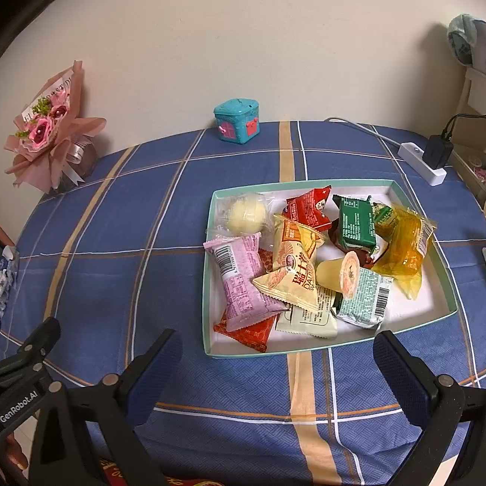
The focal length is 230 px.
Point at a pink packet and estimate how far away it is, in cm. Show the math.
Location: (237, 257)
Edges: (235, 238), (258, 322)
Size in the image = √((258 - 235)² + (322 - 238)²) = 87 px
Actual size ≈ 9.1 cm
Distance = focal length × actual size / size in the image = 230 × 9.1 / 87 = 24.1 cm
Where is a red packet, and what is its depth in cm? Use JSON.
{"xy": [304, 209], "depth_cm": 27.3}
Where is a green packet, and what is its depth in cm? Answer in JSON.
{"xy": [366, 309], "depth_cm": 22.2}
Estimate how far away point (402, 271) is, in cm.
24.0
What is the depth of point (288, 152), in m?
0.415
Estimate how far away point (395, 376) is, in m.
0.080
